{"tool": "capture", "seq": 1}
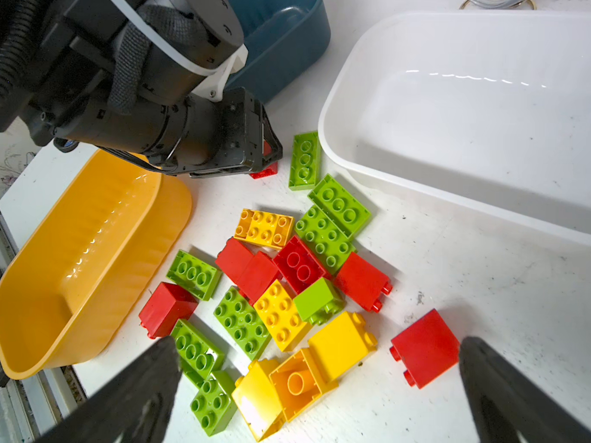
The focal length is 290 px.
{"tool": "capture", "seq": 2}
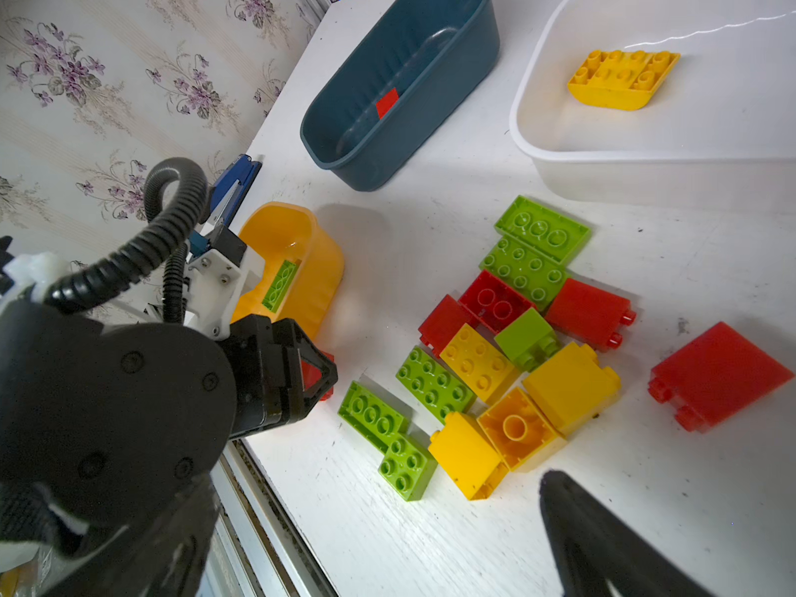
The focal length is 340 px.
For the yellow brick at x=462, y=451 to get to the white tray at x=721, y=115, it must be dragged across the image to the right.
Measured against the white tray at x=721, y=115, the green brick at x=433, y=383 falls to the left in the image.
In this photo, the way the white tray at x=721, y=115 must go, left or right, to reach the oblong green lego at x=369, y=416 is left.
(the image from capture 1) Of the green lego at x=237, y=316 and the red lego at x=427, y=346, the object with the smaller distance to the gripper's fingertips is the red lego.
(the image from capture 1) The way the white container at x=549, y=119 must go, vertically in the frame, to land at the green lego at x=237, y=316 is down.
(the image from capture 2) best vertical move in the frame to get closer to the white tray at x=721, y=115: up
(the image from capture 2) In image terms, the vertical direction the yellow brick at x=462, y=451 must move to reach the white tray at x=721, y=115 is up.
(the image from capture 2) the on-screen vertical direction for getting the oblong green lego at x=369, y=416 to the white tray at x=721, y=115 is up
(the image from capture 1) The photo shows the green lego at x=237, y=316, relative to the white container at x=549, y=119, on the left.
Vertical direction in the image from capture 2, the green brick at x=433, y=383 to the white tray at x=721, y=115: up.
